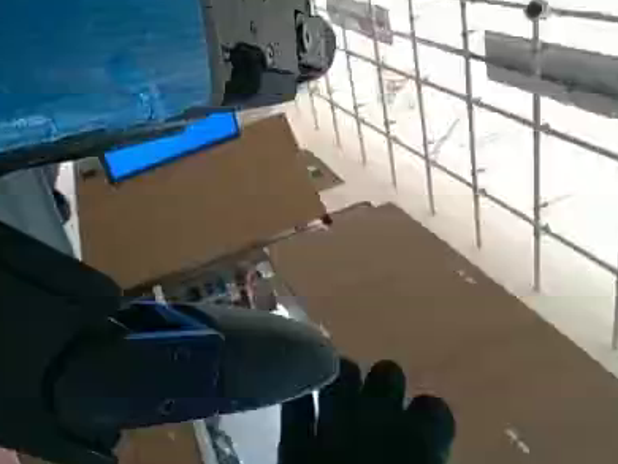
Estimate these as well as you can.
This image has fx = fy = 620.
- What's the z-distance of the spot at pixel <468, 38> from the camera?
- I'd say 3.90 meters.
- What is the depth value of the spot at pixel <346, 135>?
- Somewhere near 5.43 meters.
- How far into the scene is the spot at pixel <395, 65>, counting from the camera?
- Somewhere near 4.84 meters.
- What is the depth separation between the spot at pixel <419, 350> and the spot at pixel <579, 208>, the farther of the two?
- The spot at pixel <579, 208> sits 0.70 meters further back.
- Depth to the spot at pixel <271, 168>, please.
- Around 3.90 meters.
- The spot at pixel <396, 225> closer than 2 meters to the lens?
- no
